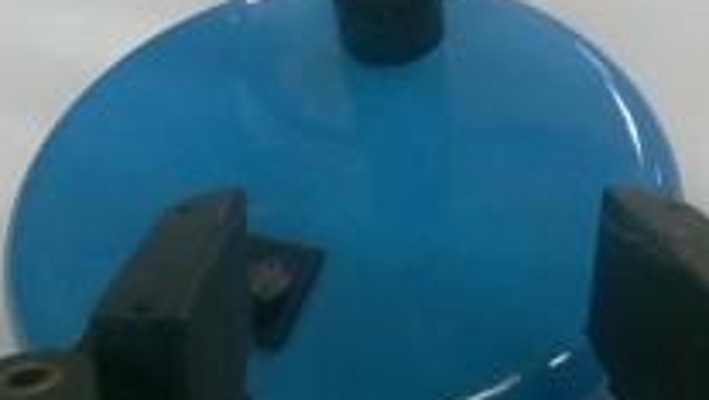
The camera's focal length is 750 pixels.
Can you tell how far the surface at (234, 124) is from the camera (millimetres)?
158 millimetres
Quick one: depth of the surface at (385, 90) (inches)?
6.3 inches
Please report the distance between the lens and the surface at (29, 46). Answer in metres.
0.229 metres
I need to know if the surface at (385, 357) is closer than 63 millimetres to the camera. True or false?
False
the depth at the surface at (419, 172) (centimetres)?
14.5 centimetres
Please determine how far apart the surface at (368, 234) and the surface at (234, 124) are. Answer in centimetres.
4.2 centimetres
